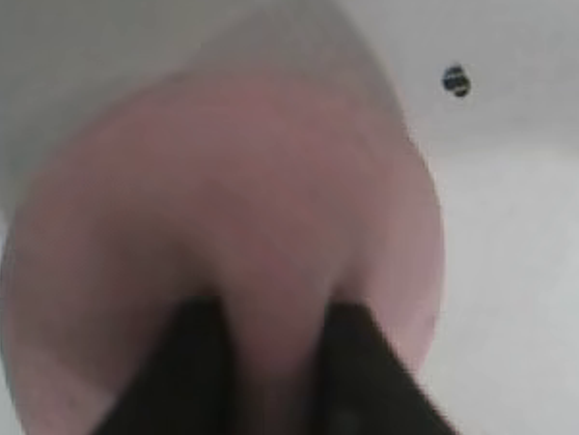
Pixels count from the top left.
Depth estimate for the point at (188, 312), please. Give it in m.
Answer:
Approximately 0.116 metres
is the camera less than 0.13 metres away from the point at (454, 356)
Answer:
No
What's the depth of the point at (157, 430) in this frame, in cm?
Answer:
Approximately 9.0 centimetres
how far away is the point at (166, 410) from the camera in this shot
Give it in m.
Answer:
Approximately 0.093 metres
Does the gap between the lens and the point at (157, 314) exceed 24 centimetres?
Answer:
No
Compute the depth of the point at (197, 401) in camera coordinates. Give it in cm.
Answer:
Approximately 9.5 centimetres
